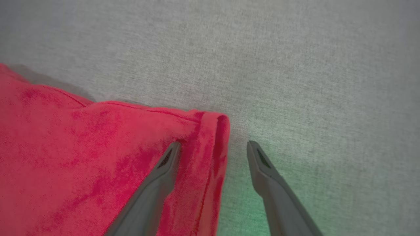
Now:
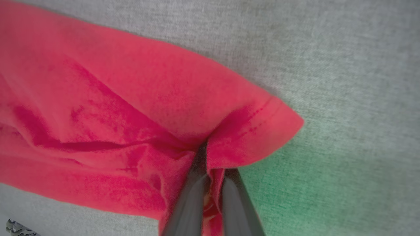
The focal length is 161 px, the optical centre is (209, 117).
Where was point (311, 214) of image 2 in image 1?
out of view
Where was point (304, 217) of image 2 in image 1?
out of view
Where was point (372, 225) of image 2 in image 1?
out of view
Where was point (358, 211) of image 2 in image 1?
out of view
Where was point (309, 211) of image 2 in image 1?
out of view
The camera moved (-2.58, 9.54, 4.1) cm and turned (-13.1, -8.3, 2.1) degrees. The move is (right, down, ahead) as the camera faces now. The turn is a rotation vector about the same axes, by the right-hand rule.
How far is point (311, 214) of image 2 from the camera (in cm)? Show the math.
Match in image 1: out of view, so can't triangulate
Depth ≈ 9.0 cm
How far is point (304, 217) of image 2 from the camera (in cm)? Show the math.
Match in image 1: out of view, so can't triangulate
Depth ≈ 9.1 cm
